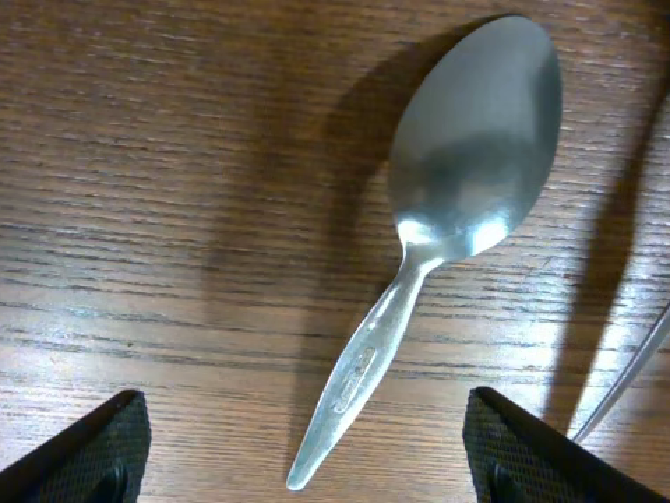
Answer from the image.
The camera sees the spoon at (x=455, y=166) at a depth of 9.0 centimetres.
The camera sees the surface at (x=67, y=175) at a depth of 9.2 centimetres.
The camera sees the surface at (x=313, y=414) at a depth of 12.4 centimetres.
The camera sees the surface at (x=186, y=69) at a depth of 8.5 centimetres.
